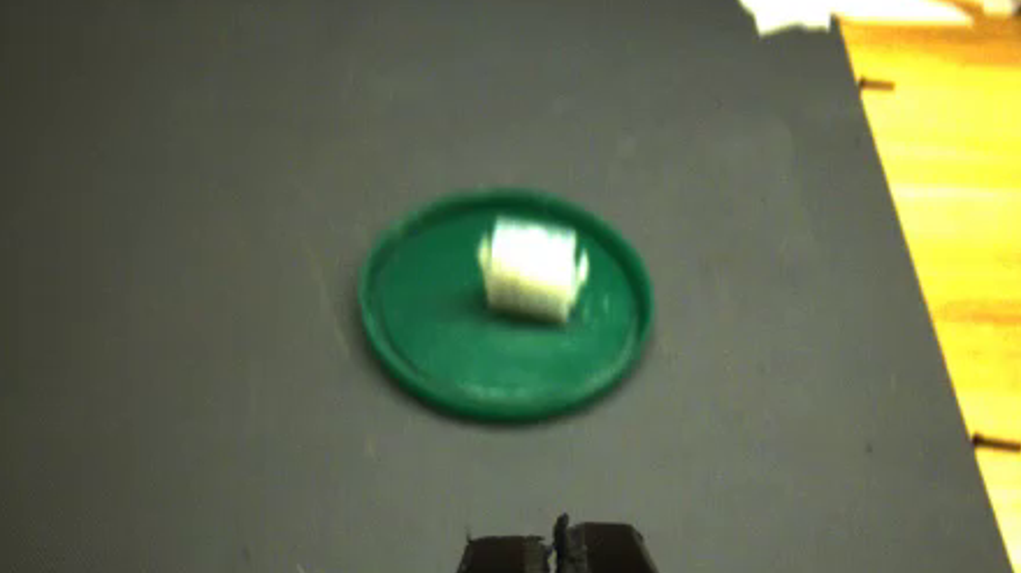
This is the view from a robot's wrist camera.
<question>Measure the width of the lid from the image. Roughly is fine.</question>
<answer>Just about 3 inches.</answer>
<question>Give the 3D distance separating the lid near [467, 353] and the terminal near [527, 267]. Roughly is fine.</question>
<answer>About 1 inch, straight-line.</answer>
